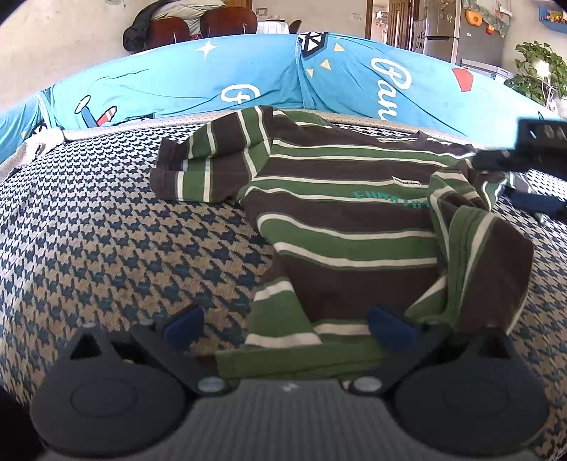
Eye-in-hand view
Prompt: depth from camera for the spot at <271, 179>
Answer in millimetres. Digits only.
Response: 258

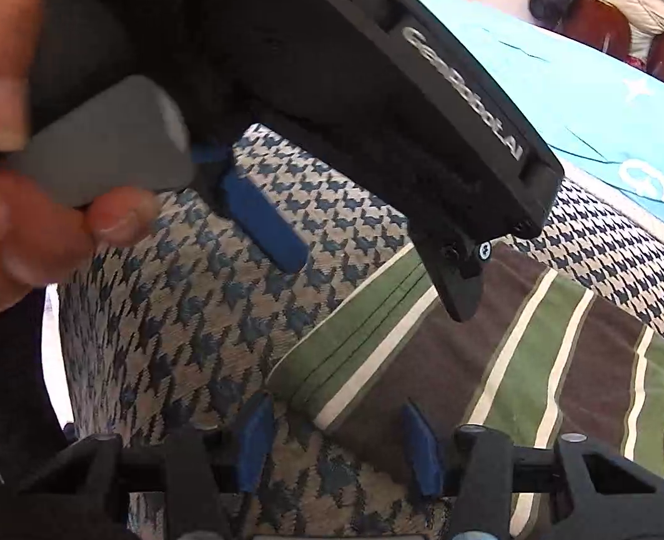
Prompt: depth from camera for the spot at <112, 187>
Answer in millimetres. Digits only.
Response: 98

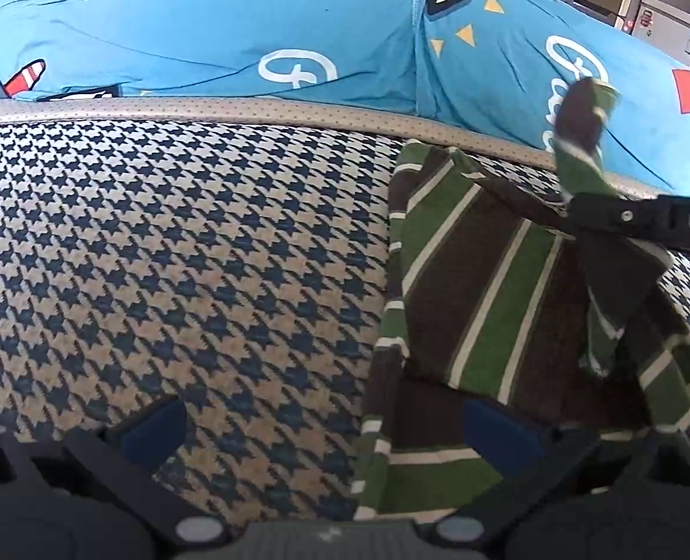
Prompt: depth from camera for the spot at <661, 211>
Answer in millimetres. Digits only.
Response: 157

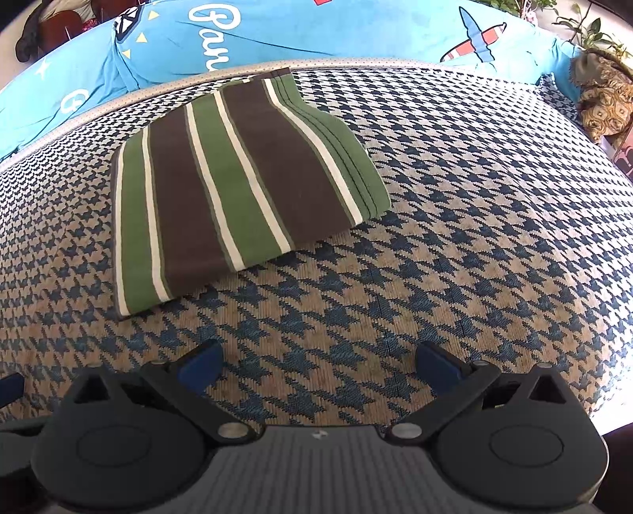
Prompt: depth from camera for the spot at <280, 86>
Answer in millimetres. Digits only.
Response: 235

